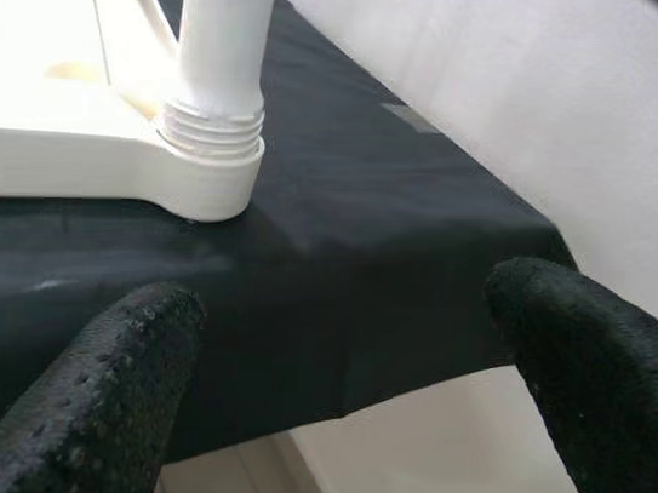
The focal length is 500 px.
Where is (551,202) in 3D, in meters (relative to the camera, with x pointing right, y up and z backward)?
(0.205, 0.040, -0.463)

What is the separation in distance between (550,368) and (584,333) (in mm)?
10

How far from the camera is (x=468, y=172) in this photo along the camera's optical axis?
1.437ft

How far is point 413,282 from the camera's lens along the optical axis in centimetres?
33.2

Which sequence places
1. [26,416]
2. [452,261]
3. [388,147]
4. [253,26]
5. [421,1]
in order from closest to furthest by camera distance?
[26,416], [253,26], [452,261], [388,147], [421,1]

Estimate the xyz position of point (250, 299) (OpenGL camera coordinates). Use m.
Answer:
(-0.043, -0.029, -0.266)

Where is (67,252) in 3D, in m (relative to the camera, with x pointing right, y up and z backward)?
(-0.123, -0.003, -0.230)

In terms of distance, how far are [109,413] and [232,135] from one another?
0.686 feet

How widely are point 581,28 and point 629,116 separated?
3.45 inches

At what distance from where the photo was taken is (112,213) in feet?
0.849

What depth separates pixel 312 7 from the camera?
70.3 centimetres

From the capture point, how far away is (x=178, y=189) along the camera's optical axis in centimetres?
26.2

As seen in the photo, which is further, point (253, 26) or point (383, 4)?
point (383, 4)

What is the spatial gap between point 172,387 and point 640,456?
0.225ft

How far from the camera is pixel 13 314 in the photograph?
0.682 feet

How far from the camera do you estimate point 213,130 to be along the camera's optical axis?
0.818 feet

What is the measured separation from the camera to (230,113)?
0.249 metres

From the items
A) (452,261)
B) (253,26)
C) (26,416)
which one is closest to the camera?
(26,416)

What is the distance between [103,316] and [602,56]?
0.457m

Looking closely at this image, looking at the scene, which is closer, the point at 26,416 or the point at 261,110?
the point at 26,416

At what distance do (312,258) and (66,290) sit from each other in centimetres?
12.5

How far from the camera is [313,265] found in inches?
11.10

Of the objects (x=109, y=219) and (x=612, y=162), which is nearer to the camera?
(x=109, y=219)
